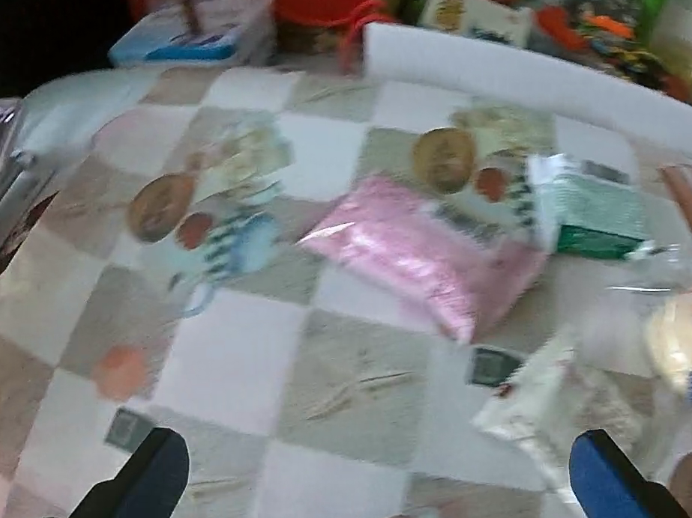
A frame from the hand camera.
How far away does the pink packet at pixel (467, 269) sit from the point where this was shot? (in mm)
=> 198 millimeters
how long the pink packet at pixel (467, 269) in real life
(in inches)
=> 4 inches
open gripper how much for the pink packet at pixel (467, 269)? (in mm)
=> 47 millimeters
